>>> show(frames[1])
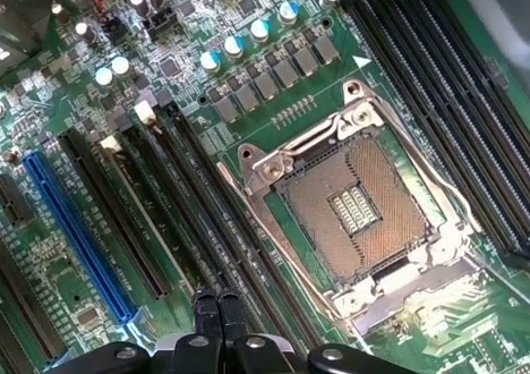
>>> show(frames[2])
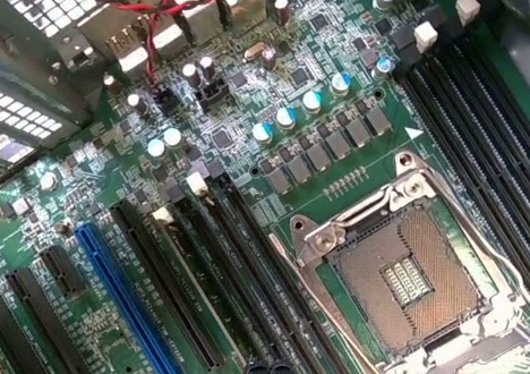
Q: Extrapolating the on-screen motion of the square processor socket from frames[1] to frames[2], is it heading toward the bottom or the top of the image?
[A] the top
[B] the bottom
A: [B] the bottom
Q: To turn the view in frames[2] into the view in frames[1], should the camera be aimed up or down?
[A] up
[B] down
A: [B] down
